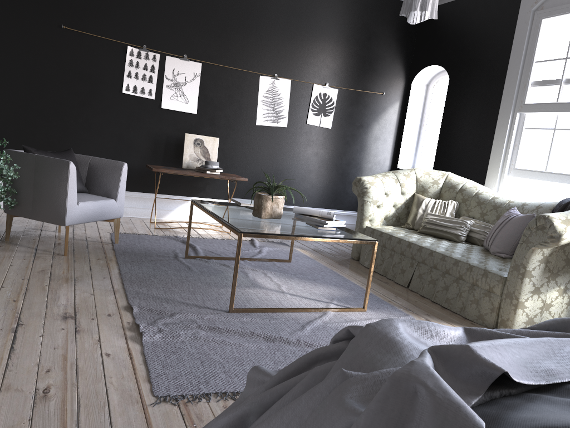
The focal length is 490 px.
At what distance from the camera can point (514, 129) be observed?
18.5ft

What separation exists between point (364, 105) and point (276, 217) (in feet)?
13.2

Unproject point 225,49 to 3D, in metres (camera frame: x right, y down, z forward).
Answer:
(-0.77, -2.28, 6.45)

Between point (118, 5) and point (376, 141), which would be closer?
point (118, 5)

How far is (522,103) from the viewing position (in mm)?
5547

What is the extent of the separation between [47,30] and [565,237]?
18.5 ft

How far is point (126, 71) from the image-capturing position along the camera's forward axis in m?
6.03

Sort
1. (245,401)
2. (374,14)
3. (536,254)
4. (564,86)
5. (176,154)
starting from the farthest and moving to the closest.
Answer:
1. (374,14)
2. (176,154)
3. (564,86)
4. (536,254)
5. (245,401)

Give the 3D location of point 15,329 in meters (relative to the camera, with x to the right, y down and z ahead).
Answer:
(-1.44, 0.56, 2.64)

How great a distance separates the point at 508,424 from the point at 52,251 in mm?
4133

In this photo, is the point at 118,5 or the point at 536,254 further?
the point at 118,5

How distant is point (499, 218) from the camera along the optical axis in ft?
16.4

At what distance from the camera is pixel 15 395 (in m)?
2.02

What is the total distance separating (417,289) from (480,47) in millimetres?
3597

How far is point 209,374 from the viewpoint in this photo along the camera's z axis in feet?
7.91

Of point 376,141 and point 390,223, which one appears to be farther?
point 376,141

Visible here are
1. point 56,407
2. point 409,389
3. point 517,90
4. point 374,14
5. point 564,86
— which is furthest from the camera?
point 374,14

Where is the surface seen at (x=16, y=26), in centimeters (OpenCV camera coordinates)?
(-299, -220, 550)

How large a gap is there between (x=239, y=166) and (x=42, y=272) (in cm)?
359

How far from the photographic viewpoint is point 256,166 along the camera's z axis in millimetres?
6926

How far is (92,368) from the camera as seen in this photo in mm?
2330

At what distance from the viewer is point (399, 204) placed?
569 cm

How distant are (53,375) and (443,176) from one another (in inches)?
185
